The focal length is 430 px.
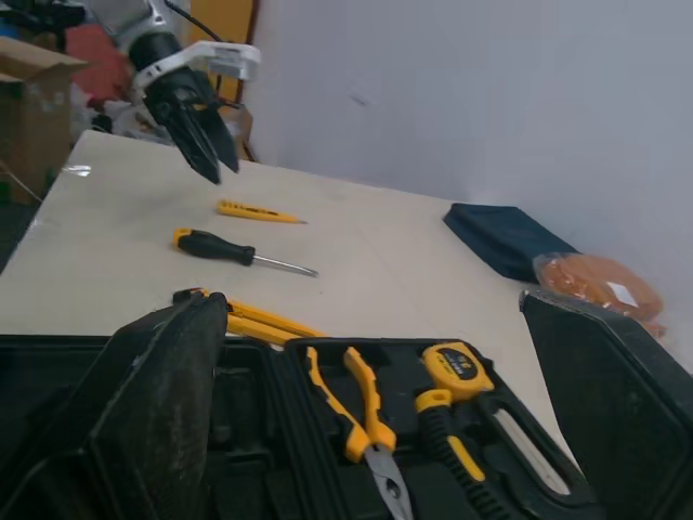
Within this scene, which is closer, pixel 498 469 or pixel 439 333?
pixel 498 469

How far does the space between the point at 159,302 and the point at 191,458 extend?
31.3 cm

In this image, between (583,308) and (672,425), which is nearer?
(672,425)

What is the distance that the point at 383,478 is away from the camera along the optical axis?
0.244m

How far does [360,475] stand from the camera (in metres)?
0.241

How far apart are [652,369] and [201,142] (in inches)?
15.73

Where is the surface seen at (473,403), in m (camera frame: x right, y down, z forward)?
(0.097, 0.110, 0.329)

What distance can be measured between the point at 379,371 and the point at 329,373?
3.8 cm

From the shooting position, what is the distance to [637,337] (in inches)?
2.65

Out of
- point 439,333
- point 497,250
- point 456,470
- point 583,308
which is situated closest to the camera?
point 583,308

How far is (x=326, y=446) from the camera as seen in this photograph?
9.74 inches

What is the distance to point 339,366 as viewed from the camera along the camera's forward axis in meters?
0.330

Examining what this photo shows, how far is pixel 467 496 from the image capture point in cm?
24.9

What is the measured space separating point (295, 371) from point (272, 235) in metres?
0.264

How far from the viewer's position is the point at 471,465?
0.871 ft

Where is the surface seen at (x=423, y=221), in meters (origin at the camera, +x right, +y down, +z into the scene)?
(0.135, -0.071, 0.760)

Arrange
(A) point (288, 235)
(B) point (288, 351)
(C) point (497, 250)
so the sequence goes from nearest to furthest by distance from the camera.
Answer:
1. (B) point (288, 351)
2. (A) point (288, 235)
3. (C) point (497, 250)

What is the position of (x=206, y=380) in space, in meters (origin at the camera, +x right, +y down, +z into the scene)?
(-0.028, 0.023, 0.083)

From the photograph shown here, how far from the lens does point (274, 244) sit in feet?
1.681

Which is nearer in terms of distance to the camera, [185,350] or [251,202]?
[185,350]

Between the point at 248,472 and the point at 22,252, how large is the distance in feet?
0.931

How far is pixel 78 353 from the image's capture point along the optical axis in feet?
0.857

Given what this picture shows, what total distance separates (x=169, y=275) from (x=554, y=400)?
36.9 centimetres
